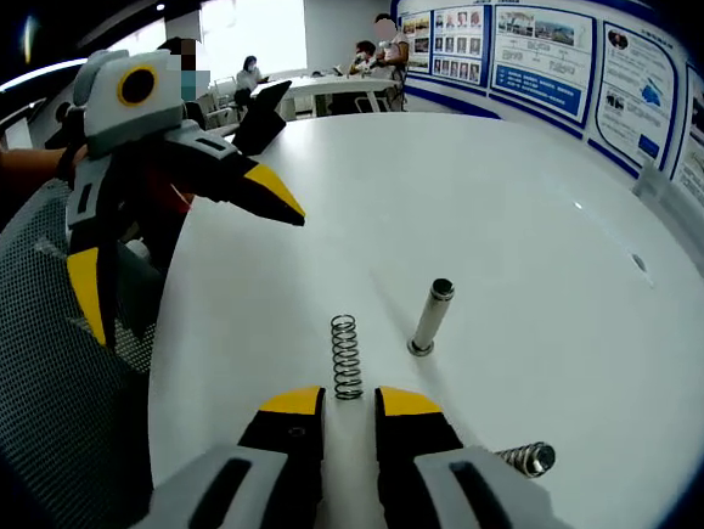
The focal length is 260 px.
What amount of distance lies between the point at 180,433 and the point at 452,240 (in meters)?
0.267

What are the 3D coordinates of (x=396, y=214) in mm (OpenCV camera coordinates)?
(46, -51, 258)

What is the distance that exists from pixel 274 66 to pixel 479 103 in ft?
9.786

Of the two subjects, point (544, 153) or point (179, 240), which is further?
point (544, 153)

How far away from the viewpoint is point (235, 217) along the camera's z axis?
0.264 metres

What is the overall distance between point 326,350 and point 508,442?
0.426 ft

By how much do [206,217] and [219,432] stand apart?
0.243 m

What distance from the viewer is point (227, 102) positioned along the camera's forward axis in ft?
10.097

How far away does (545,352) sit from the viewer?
0.140 m

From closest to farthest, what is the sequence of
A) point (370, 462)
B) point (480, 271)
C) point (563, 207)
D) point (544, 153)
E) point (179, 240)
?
1. point (370, 462)
2. point (480, 271)
3. point (179, 240)
4. point (563, 207)
5. point (544, 153)

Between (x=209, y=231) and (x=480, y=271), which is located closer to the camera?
(x=480, y=271)

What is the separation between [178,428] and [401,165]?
1.271 ft

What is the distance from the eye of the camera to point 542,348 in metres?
0.143

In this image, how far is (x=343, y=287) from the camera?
7.52 inches

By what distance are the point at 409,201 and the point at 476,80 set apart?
2.932 m

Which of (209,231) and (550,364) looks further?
(209,231)

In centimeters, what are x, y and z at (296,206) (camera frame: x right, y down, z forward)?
(-3.4, -3.5, 15.0)

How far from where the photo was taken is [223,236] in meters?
0.240

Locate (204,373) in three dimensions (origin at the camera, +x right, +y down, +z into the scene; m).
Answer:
(-0.097, 0.072, 0.139)

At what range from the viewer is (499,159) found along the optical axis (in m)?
0.392

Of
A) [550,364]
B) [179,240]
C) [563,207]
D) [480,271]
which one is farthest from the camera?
[563,207]

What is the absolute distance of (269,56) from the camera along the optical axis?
2.795m

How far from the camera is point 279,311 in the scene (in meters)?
0.176
